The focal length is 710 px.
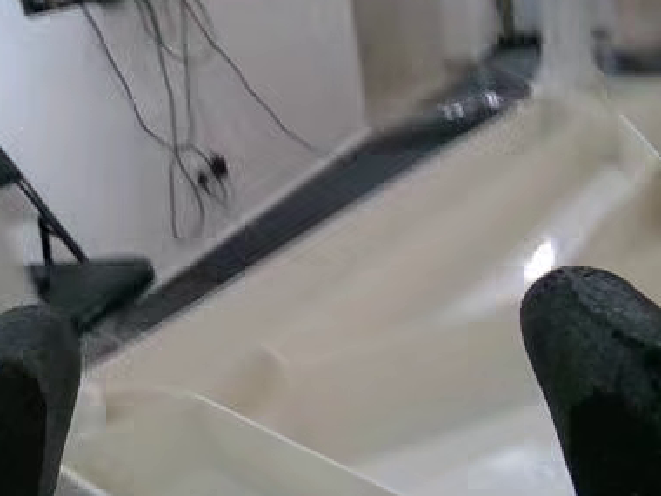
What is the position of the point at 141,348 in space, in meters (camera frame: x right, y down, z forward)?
(-0.078, 0.042, 0.283)

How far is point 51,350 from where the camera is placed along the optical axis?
0.281ft

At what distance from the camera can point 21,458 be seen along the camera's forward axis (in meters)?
0.076

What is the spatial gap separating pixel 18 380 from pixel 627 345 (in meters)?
0.067

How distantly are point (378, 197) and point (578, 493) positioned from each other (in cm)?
30.8

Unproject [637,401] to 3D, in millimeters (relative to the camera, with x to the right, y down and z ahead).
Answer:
(31, 16, 77)

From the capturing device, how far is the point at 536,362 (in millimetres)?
102

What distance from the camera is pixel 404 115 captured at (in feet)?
2.198

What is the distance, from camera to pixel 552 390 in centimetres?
9.6

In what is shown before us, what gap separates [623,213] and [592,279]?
0.872 feet

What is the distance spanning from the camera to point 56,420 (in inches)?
3.41

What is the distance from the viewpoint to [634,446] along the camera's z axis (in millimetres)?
78

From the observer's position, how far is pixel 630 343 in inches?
3.10

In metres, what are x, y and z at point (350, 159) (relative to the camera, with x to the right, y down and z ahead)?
(0.015, -0.074, 0.587)

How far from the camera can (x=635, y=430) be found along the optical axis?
0.253ft
